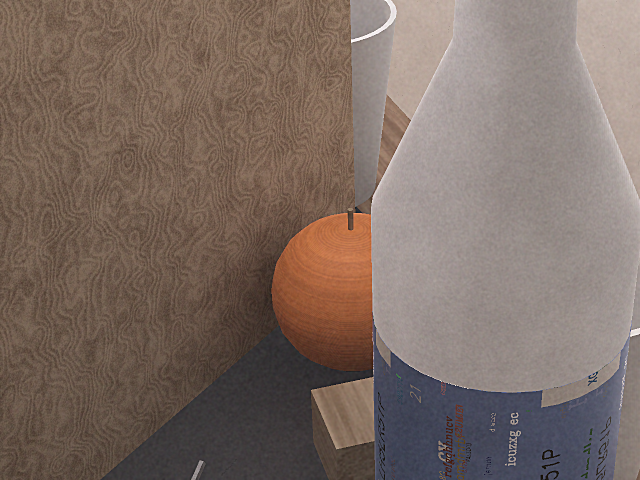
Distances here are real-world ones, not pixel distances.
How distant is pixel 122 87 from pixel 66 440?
14.4 cm

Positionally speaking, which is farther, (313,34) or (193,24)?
(313,34)

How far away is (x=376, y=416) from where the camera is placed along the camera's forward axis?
0.40 m

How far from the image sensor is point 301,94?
0.59m

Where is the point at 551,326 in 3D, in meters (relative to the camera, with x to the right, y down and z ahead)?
(0.061, 0.023, 0.346)

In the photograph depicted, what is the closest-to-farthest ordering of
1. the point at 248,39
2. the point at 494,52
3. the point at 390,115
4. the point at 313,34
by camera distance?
the point at 494,52, the point at 248,39, the point at 313,34, the point at 390,115

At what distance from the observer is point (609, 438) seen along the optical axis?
387 mm

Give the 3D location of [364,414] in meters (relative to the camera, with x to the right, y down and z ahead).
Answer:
(0.018, 0.071, 0.534)

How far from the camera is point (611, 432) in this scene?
15.22 inches

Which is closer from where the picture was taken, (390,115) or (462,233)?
(462,233)

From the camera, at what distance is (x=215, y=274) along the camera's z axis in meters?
0.58

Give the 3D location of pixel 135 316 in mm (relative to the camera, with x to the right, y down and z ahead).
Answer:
(-76, 31, 537)

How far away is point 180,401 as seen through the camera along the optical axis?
0.58 m

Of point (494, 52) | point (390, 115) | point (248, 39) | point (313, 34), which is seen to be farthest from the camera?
point (390, 115)

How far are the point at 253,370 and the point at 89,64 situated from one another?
0.19m

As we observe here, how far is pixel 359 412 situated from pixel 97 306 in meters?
0.12

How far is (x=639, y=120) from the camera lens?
1035 millimetres

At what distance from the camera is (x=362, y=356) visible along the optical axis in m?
0.57

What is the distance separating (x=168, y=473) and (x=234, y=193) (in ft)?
0.40

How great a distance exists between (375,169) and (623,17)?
388mm

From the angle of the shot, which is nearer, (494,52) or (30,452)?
(494,52)

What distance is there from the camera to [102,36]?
0.47m

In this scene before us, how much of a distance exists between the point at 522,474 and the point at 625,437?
133 mm
